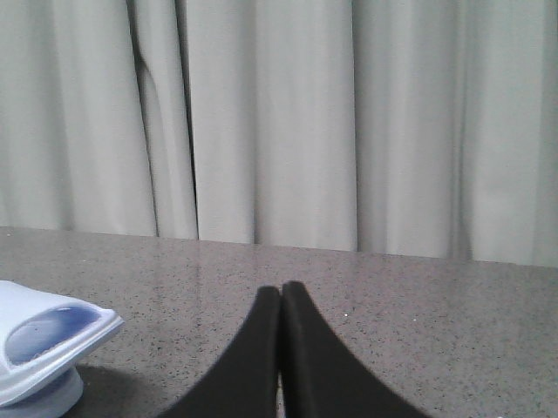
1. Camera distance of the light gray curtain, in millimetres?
Around 613 millimeters.
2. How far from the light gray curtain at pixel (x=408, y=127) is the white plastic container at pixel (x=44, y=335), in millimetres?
The distance is about 509 millimeters.
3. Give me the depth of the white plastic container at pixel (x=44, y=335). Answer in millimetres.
It's about 288 millimeters away.
